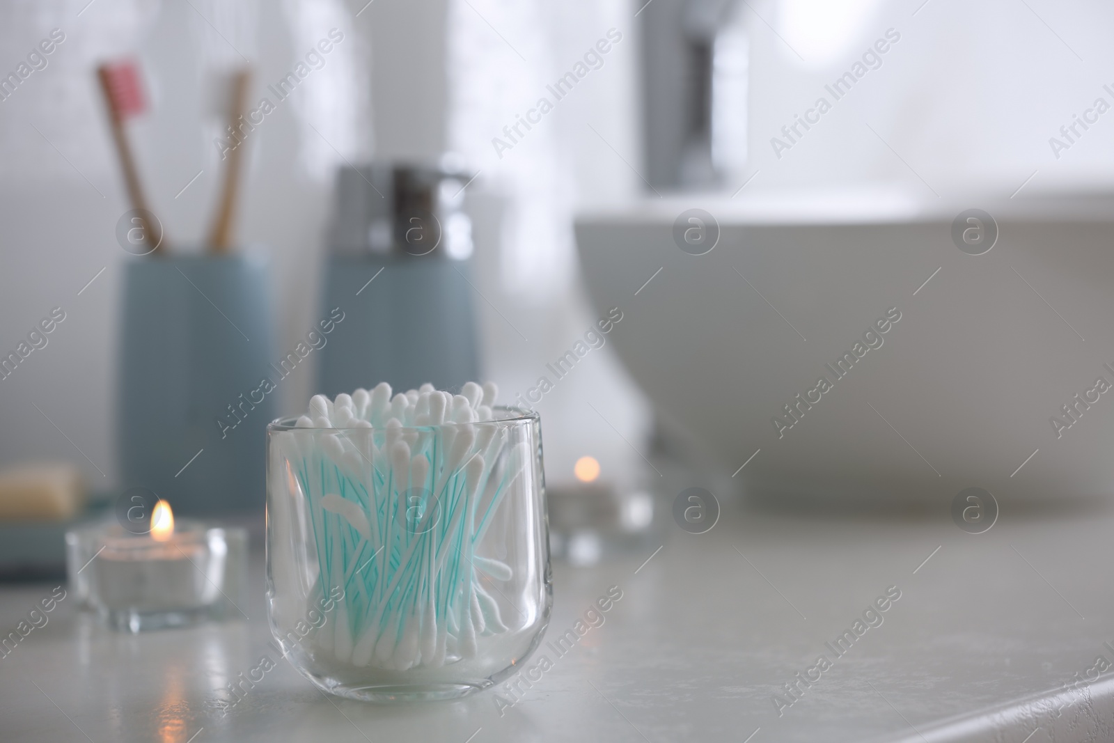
> Sanity check: how long is the blue ceramic toothbrush holder at (196, 382) really in millimetres?
~108 mm
> Do you know how wide the blue ceramic toothbrush holder at (196, 382) is in millimetres?
~67 mm
> I want to know how far the wooden toothbrush handle at (128, 165) is from the camera. (Unit: millimetres)
~698 mm
